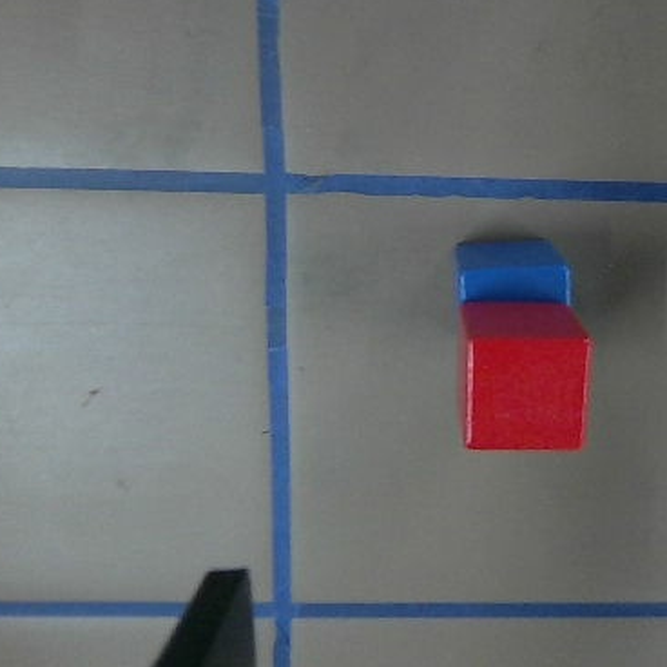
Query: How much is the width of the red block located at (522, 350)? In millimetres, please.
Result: Best guess: 48 mm.
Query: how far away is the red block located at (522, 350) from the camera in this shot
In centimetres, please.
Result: Roughly 32.9 cm from the viewpoint.
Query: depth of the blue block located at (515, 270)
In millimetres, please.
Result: It's 369 mm away.
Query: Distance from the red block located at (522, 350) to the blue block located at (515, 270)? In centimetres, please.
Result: That's roughly 5.1 cm.
